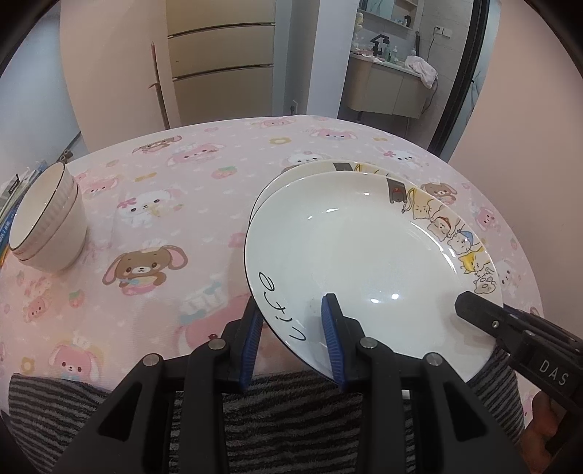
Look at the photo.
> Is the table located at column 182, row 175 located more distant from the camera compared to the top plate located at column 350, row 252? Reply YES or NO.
YES
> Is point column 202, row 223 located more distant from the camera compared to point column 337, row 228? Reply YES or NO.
YES
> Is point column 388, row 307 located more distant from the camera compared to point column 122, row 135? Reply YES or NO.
NO
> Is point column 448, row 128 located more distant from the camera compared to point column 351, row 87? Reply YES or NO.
YES
